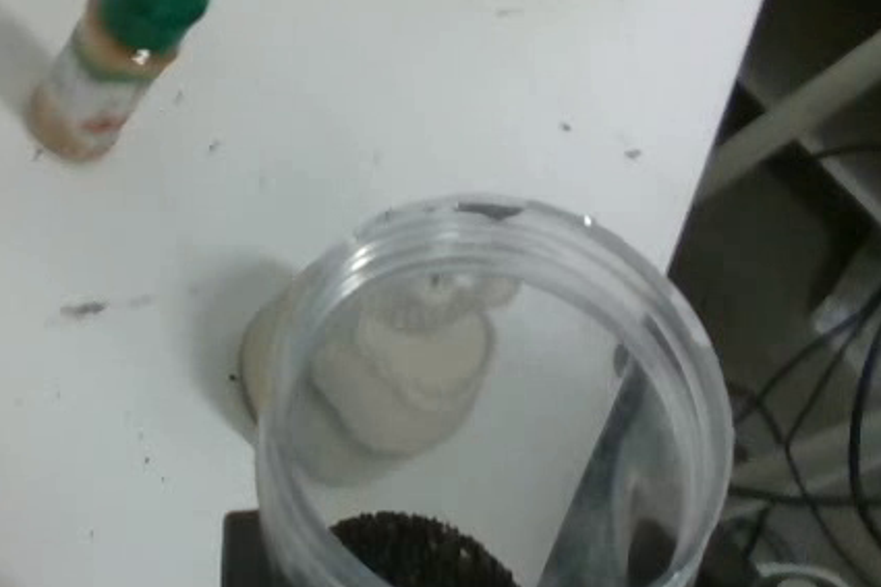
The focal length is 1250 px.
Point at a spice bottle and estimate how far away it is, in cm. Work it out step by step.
Position in the image: (150, 1)
Edges: (78, 25), (160, 73)
Apparent span = sqrt((160 - 78)^2 + (73 - 25)^2) = 95 px
Actual span ≈ 3.4 cm
Depth = focal length * actual span / apparent span = 1250 * 3.4 / 95 = 44.7 cm
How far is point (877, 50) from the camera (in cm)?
121.4
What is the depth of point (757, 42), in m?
1.41
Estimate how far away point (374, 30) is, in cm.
62.8
